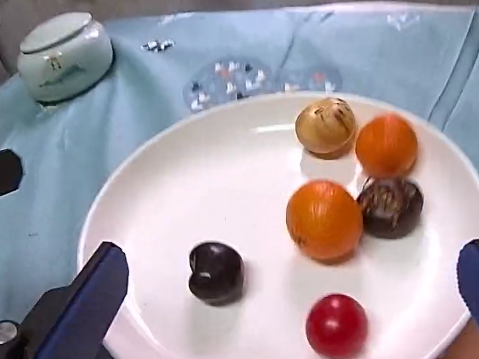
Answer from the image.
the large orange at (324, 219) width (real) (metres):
0.041
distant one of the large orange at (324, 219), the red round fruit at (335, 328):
large orange
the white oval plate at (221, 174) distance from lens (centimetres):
31.4
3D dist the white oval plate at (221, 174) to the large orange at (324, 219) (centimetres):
12.1
